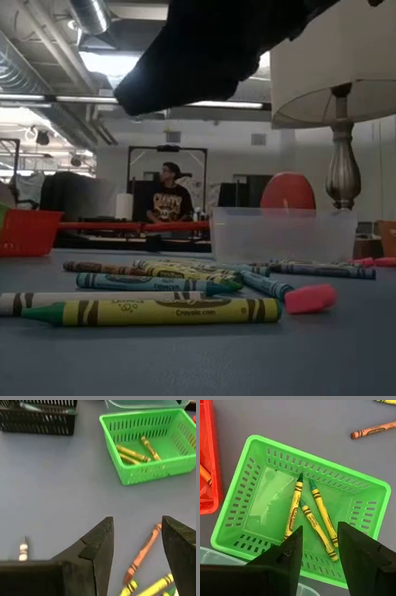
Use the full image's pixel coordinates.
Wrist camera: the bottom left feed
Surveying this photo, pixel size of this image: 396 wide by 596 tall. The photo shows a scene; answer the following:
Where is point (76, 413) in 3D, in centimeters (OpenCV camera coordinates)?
(-3.3, -13.2, 28.3)

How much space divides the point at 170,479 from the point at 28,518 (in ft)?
0.726

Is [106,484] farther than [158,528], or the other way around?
[106,484]

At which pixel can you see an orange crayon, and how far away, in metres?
[143,552], 0.214 metres

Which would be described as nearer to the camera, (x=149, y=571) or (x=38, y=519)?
(x=149, y=571)

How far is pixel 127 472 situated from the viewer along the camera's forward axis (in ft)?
0.760

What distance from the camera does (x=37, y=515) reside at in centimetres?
24.9

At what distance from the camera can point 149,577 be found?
20.5 centimetres

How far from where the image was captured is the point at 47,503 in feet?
0.848

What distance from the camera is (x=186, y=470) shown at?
0.276 meters

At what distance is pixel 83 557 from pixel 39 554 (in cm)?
17.8

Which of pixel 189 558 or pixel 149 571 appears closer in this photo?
pixel 189 558

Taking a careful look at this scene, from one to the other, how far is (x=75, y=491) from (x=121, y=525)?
3.39 inches

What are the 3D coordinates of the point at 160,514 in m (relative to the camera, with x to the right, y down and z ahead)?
(0.092, 0.024, 0.249)

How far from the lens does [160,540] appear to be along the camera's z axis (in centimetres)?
22.9

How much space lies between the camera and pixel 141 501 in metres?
0.260

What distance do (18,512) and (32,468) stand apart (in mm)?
77

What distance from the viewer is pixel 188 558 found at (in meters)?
0.069
